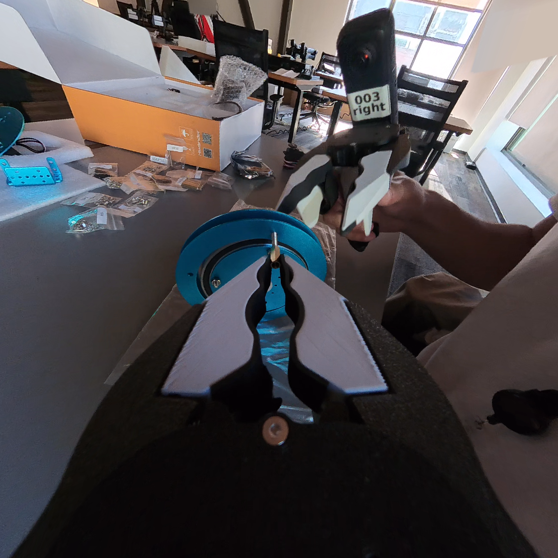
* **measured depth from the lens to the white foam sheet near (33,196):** 12 inches.
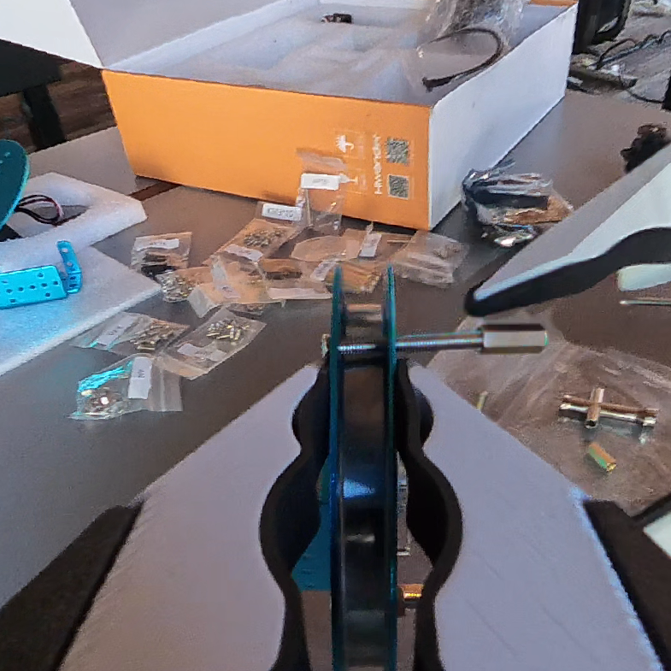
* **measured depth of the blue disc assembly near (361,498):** 5 inches.
